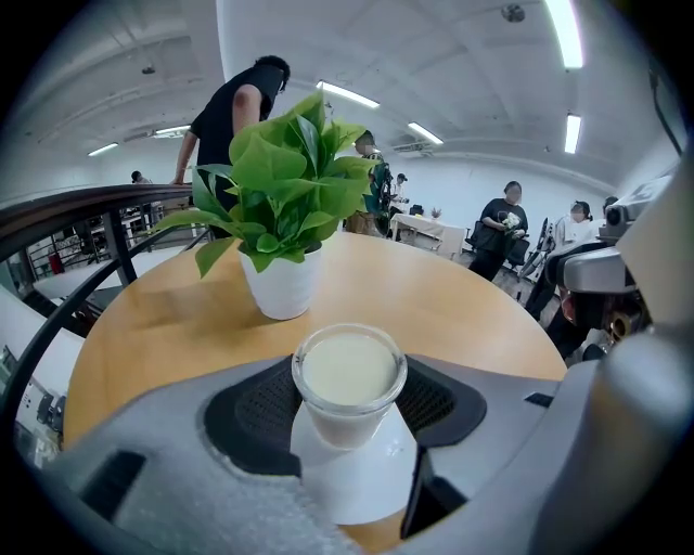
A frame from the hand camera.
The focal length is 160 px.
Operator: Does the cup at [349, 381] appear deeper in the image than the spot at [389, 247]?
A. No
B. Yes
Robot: A
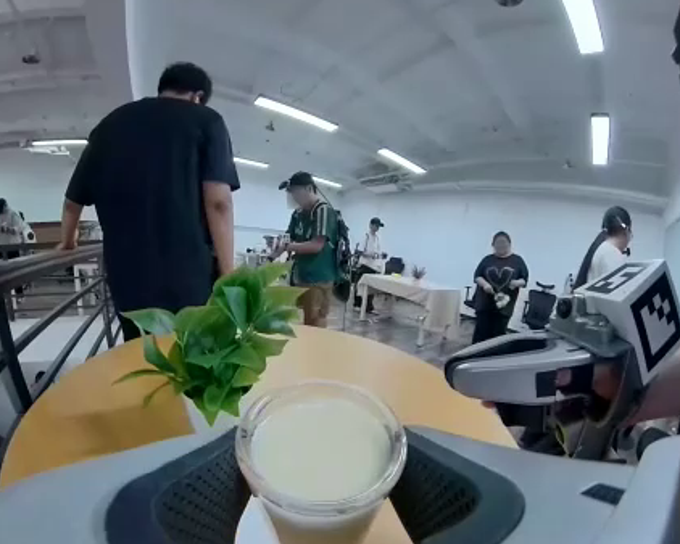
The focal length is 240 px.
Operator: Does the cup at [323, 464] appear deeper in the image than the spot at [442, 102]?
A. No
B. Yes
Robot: A
